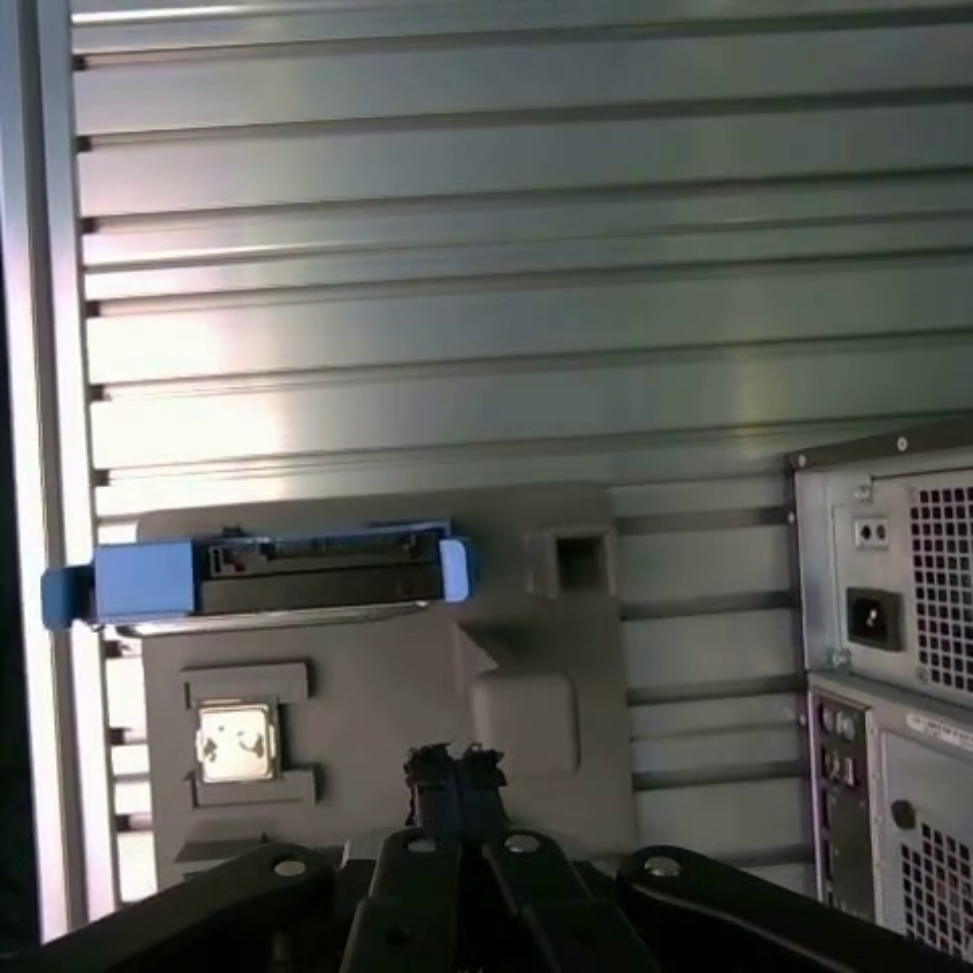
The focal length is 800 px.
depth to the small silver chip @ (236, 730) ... 347 millimetres.
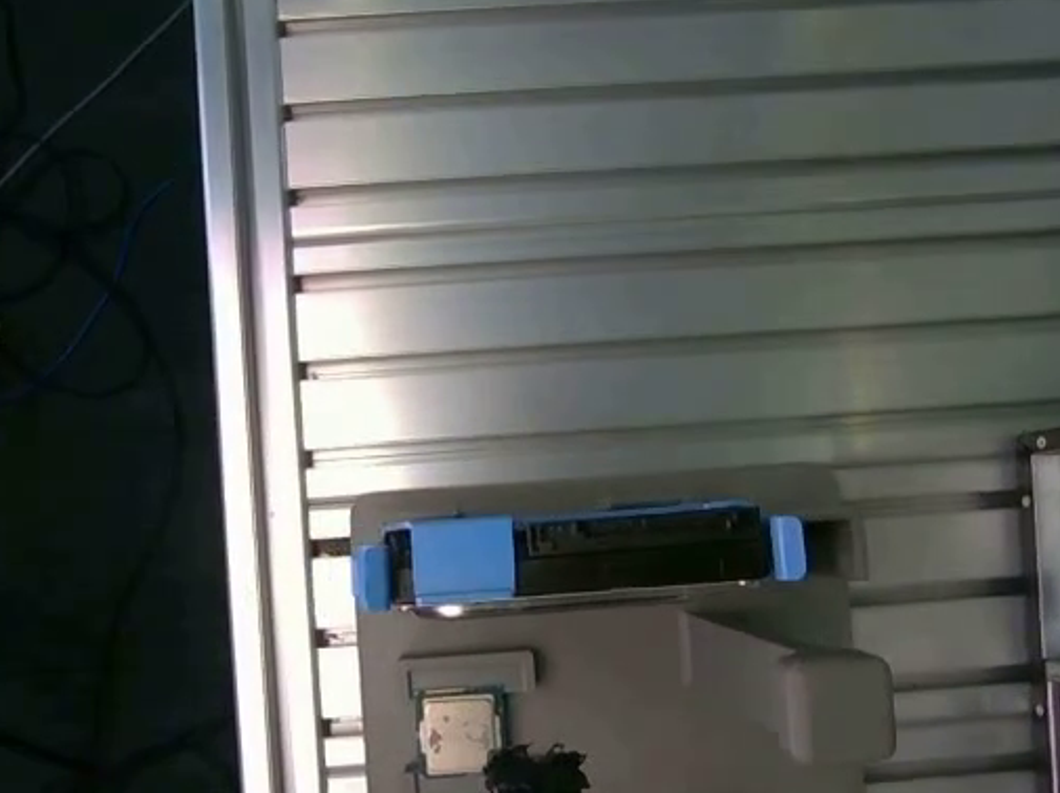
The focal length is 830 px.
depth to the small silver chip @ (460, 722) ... 346 millimetres.
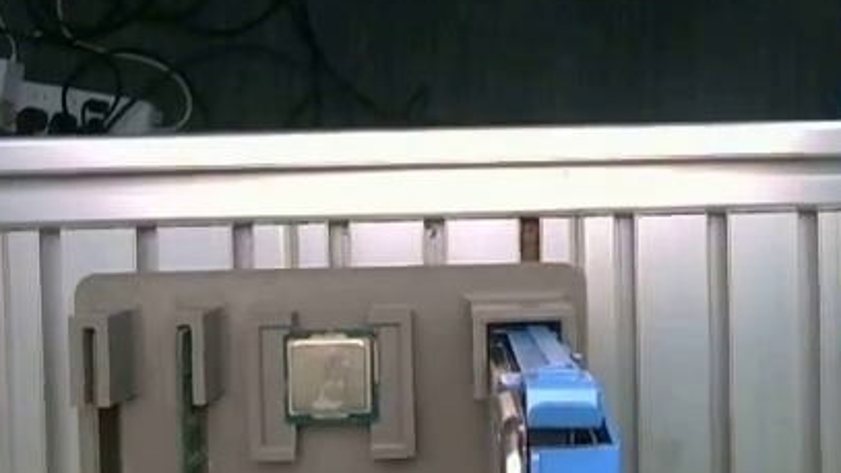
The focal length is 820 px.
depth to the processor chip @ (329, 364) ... 320 millimetres.
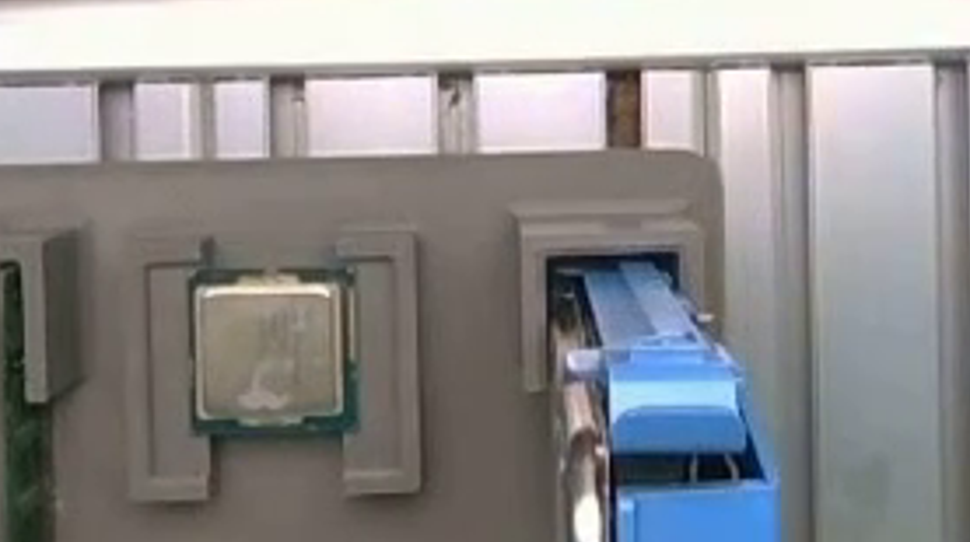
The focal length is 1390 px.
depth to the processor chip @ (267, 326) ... 306 millimetres.
